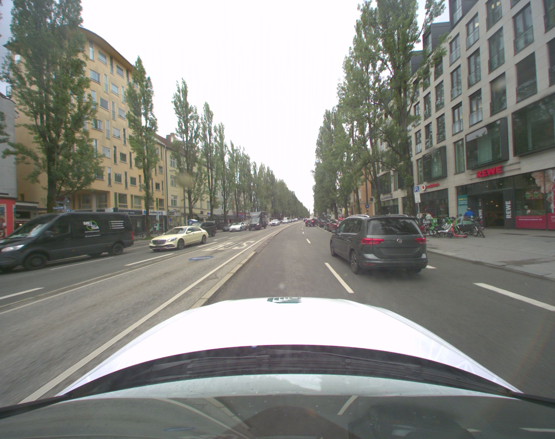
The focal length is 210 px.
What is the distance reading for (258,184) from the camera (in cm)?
7735

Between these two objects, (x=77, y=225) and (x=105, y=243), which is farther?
(x=105, y=243)

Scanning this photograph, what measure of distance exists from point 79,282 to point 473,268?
1153 centimetres

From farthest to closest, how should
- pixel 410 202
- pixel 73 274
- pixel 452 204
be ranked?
pixel 452 204, pixel 410 202, pixel 73 274

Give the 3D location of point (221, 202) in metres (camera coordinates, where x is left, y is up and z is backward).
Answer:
(14.11, 3.75, -48.91)

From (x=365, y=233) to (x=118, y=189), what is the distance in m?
33.9

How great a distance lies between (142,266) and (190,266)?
6.22 ft

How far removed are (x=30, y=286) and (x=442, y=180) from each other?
29818mm

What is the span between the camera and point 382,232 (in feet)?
16.4

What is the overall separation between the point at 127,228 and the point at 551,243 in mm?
22171

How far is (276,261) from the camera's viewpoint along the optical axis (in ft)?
24.9

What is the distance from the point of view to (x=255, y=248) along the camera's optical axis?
10582mm

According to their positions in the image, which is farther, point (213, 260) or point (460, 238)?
point (460, 238)

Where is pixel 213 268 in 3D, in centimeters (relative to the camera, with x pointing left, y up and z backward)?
(210, -151, -640)

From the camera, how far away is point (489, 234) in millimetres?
12930

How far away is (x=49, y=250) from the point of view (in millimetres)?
9548

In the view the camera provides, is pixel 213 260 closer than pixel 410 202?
Yes

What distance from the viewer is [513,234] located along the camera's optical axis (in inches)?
488

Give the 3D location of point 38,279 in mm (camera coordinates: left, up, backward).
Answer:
(8149, -2026, -6956)

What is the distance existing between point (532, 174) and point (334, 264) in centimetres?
1737

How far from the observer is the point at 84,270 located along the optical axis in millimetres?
8199

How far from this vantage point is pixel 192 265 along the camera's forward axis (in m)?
7.08

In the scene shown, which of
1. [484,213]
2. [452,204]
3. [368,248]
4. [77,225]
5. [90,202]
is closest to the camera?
[368,248]
